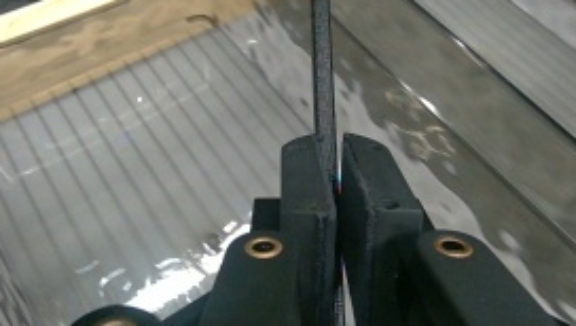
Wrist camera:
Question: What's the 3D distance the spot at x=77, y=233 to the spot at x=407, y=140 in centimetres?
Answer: 14.6 cm

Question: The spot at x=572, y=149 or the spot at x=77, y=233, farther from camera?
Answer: The spot at x=77, y=233

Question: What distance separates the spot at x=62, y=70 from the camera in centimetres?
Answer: 23.8 cm

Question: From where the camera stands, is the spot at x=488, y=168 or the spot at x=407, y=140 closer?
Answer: The spot at x=488, y=168

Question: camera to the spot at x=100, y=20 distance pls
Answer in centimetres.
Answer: 23.3 cm

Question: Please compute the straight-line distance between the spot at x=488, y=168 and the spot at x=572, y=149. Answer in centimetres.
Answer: 3.5 cm

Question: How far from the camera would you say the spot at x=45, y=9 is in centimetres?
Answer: 21.3 cm

